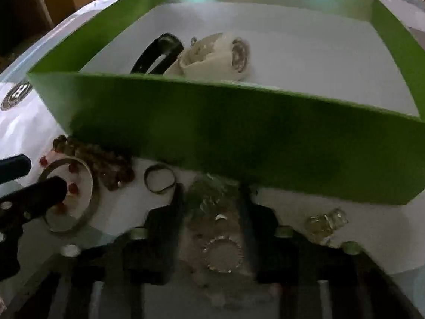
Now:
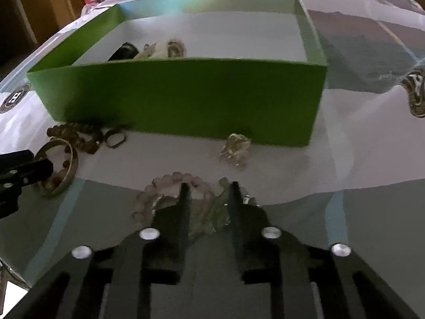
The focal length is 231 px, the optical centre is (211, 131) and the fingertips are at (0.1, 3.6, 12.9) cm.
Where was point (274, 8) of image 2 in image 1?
[342, 10]
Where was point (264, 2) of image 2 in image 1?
[327, 0]
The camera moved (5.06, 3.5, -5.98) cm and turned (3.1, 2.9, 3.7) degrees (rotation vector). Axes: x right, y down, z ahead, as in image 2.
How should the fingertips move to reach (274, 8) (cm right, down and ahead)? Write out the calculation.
In image 1: (342, 10)
Lens distortion: too large to triangulate
Estimated depth: about 27.5 cm
Right of the camera: about 8.6 cm
Down from the camera: about -16.8 cm
From the fingertips = (right, down, depth) - fingertips = (8.6, -16.8, 27.5) - (0.1, 3.6, 12.9) = (8.5, -20.4, 14.6) cm
Would closing now pinch that exact spot? no
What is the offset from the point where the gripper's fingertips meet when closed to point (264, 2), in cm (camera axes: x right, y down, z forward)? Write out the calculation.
In image 1: (327, 0)
Lens distortion: too large to triangulate
Estimated depth: about 27.3 cm
Right of the camera: about 7.2 cm
Down from the camera: about -17.6 cm
From the fingertips = (right, down, depth) - fingertips = (7.2, -17.6, 27.3) - (0.1, 3.6, 12.9) = (7.1, -21.2, 14.4) cm
Would closing now pinch that exact spot? no
